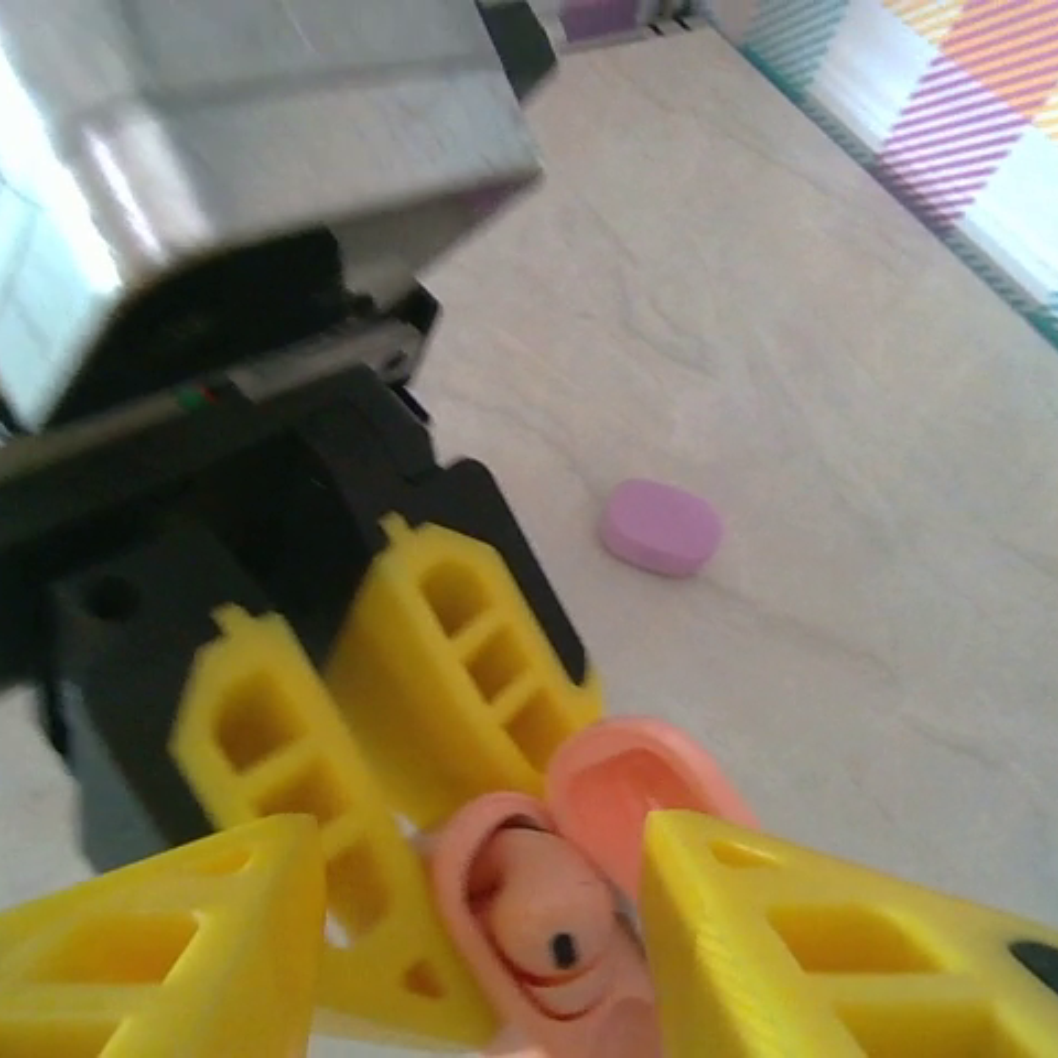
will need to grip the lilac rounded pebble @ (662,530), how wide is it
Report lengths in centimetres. 5.6 centimetres
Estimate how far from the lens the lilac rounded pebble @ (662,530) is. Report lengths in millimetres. 430 millimetres
